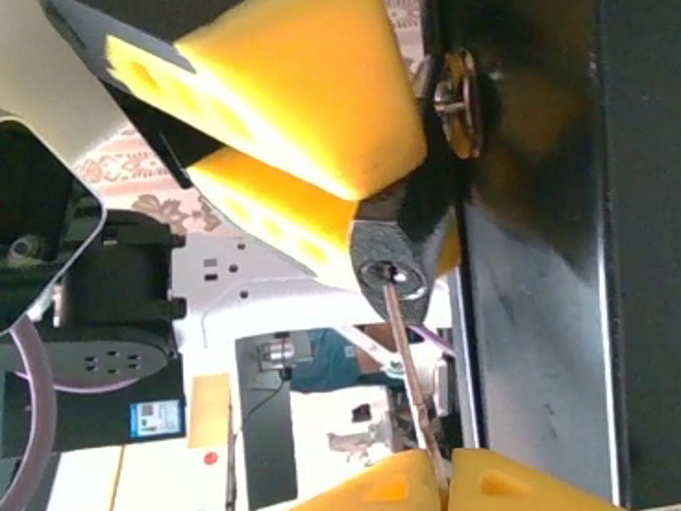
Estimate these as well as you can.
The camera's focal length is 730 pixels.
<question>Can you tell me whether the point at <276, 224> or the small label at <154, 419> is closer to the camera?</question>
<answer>the point at <276, 224></answer>
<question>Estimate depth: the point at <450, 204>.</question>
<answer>12.6 centimetres</answer>
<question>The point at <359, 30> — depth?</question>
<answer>11.3 centimetres</answer>
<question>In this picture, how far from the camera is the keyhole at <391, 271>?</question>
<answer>12.1 centimetres</answer>
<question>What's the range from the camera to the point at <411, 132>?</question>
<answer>11.3 centimetres</answer>
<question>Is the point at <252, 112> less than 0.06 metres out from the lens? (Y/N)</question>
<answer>N</answer>
